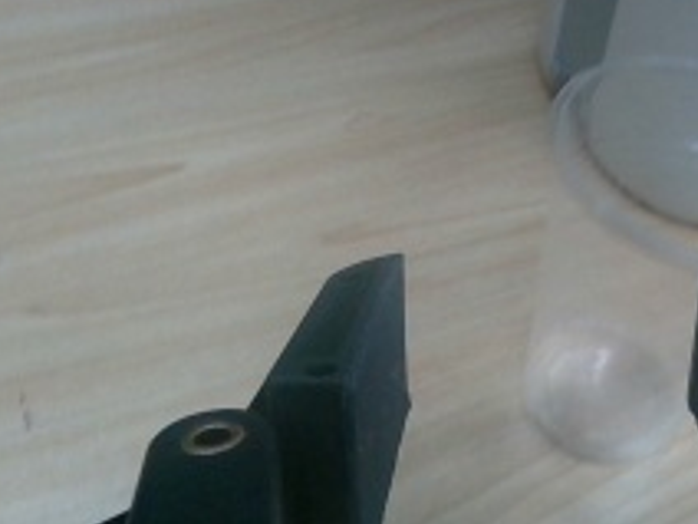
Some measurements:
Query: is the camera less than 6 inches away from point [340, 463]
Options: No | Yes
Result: Yes
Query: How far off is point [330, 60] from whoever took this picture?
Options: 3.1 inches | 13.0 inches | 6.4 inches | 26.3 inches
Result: 13.0 inches
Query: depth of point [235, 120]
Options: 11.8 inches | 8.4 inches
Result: 11.8 inches
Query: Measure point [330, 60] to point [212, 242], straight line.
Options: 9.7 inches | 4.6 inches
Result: 4.6 inches
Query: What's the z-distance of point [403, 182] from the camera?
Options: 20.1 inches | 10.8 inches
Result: 10.8 inches
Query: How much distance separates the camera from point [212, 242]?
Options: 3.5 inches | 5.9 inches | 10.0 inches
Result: 10.0 inches
